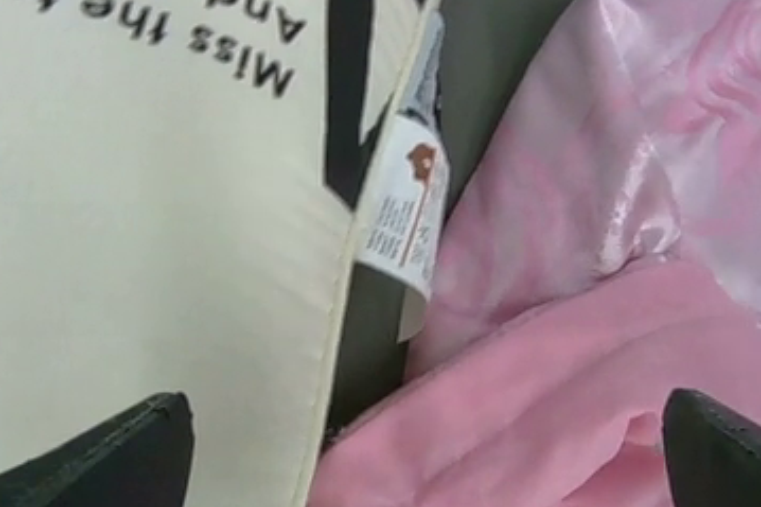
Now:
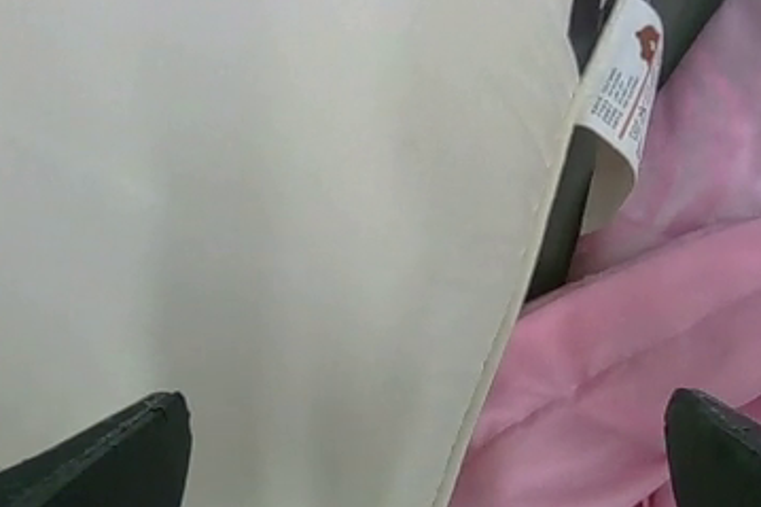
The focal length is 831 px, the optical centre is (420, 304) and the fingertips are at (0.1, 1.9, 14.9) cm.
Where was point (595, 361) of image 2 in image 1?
[430, 465]
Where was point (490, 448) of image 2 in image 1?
out of view
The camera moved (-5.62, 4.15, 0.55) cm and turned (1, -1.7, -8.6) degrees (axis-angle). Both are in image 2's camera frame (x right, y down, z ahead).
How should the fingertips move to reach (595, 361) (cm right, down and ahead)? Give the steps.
In image 1: (430, 465)
Lens distortion: small
With the camera's turn undone = (430, 465) rotated by (-1, 1.7, 8.6) degrees = (429, 482)
Parallax in x = 429 - 595 = -166 px
Pixels from centre = 429 - 420 = 9 px
Depth = (focal length * move right - pixels from centre * move ahead) / parallax = (831 * (-5.62) - 9 * 0.55) / (-166) = (-4670.22 - 4.95) / (-166) = -4675.17 / (-166) = 28.2 cm
Right of the camera = (x - centre x) * depth / focal length = (595 - 420) * 28.2 / 831 = 5.9 cm
Down from the camera = (y - centre y) * depth / focal length = (361 - 304) * 28.2 / 831 = 1.9 cm
From the fingertips = (right, down, depth) - fingertips = (5.9, 1.9, 28.2) - (0.1, 1.9, 14.9) = (5.8, 0.0, 13.3) cm
Between the fingers? no
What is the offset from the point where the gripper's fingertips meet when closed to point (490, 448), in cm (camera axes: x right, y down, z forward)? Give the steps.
In image 1: out of view, so can't triangulate
Depth by eye ~ 26.5 cm
Right of the camera = (x - centre x) * depth / focal length = (490 - 420) * 26.5 / 831 = 2.2 cm
Down from the camera = (y - centre y) * depth / focal length = (448 - 304) * 26.5 / 831 = 4.6 cm
From the fingertips = (right, down, depth) - fingertips = (2.2, 4.6, 26.5) - (0.1, 1.9, 14.9) = (2.1, 2.7, 11.6) cm
Between the fingers? no
